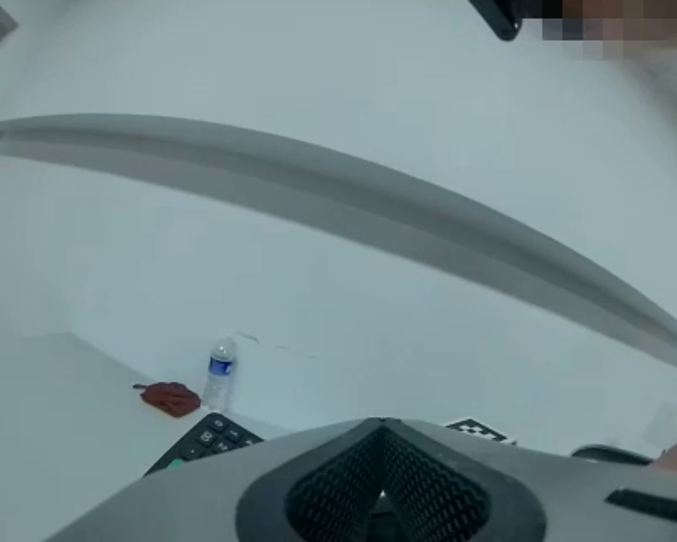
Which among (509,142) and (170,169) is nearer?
(509,142)

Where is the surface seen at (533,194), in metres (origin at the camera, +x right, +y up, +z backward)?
(0.485, 0.209, -0.530)

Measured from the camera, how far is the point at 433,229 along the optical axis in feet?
2.08

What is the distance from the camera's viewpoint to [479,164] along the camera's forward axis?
0.54m

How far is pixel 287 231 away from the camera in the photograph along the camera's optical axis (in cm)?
67.3

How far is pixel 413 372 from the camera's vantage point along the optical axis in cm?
62.5

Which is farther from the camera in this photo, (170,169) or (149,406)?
(170,169)

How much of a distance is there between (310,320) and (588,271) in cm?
80.9

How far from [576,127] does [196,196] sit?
116.9cm

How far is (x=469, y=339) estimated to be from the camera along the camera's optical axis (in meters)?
0.62

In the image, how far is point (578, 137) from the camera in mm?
543

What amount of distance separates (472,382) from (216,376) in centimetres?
69.7

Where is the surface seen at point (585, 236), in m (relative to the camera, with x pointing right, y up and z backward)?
(0.668, 0.115, -0.511)

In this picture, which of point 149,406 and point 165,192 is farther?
point 165,192

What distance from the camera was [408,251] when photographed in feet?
2.11

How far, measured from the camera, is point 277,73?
1.922 ft

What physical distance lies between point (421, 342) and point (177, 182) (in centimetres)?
83.6

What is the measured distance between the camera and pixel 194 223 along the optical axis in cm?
68.6

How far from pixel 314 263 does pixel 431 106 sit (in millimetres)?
504

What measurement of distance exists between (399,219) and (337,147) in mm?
234

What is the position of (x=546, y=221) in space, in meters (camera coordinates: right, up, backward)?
(0.521, 0.141, -0.521)
